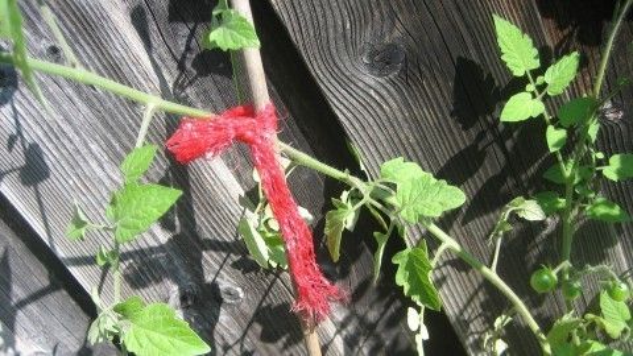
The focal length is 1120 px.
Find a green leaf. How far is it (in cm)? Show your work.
Location: (420, 191)
Edges: (380, 168), (451, 208)
Size in the image = √((451 - 380)² + (208 - 168)²) = 81 px
Real size ≈ 5.1 cm
Depth = focal length · real size / size in the image = 1120 · 5.1 / 81 = 70.5 cm
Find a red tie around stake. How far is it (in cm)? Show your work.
Location: (274, 191)
Edges: (216, 118), (327, 313)
Size in the image = √((327 - 216)² + (313 - 118)²) = 224 px
Real size ≈ 14.1 cm
Depth = focal length · real size / size in the image = 1120 · 14.1 / 224 = 70.5 cm
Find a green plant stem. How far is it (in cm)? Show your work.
Location: (492, 281)
Edges: (433, 223), (550, 352)
Size in the image = √((550 - 433)² + (352 - 223)²) = 174 px
Real size ≈ 12.3 cm
Depth = focal length · real size / size in the image = 1120 · 12.3 / 174 = 79.2 cm
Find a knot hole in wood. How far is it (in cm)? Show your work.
Location: (383, 58)
Edges: (363, 61), (405, 57)
Size in the image = √((405 - 363)² + (61 - 57)²) = 42 px
Real size ≈ 2.8 cm
Depth = focal length · real size / size in the image = 1120 · 2.8 / 42 = 74.7 cm
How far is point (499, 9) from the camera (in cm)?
74.4
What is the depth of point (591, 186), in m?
0.81
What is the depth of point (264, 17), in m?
0.74
